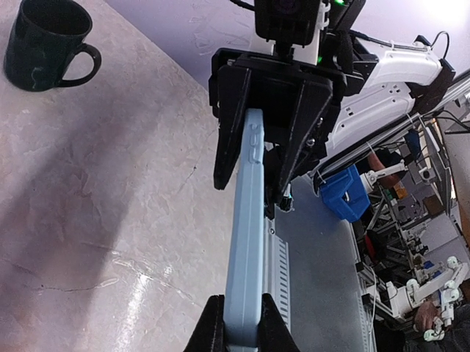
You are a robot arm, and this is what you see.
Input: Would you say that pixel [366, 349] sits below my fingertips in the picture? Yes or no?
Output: Yes
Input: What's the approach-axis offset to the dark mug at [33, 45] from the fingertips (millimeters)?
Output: 148 millimeters
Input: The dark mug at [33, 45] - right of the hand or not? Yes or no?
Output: No
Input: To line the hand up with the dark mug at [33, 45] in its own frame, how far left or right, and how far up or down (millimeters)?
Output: 194 millimeters to the left, 124 millimeters up
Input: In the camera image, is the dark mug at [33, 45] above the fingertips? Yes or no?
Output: Yes
